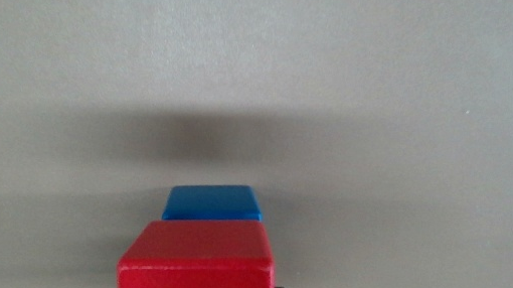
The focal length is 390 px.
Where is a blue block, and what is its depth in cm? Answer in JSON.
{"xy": [189, 201], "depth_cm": 20.6}
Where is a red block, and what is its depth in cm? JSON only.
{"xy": [195, 279], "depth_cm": 12.8}
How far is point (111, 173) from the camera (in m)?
0.23
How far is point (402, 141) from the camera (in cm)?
23.6
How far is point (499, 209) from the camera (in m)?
0.25
